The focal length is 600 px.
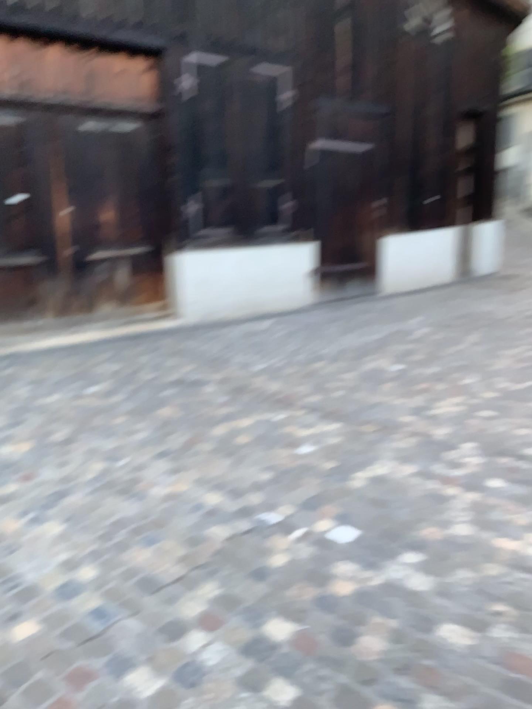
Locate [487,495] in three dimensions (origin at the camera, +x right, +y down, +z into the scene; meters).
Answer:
(0.99, 0.66, 2.66)

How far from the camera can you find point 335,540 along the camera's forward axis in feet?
7.72

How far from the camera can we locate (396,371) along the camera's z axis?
15.5 feet

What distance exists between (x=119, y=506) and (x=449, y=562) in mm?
1412

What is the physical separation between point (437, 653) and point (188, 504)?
1.27 metres

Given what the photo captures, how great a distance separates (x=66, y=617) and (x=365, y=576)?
3.38ft

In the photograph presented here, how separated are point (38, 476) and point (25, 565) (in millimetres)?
778

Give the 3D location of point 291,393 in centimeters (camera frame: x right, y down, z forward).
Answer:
(18, 33, 422)

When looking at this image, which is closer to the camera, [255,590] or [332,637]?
[332,637]

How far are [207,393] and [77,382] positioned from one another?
3.64 feet

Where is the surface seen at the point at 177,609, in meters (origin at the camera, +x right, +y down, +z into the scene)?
(-0.29, 0.88, 2.00)

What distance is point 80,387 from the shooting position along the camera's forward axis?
4465mm

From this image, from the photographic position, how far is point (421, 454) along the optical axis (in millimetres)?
3123

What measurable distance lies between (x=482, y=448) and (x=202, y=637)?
1.91 metres

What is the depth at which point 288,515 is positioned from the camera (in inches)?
101

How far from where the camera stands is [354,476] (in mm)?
2889

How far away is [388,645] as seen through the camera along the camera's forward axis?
71.0 inches

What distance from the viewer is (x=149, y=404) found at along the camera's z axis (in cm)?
403

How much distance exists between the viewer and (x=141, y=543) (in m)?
2.38
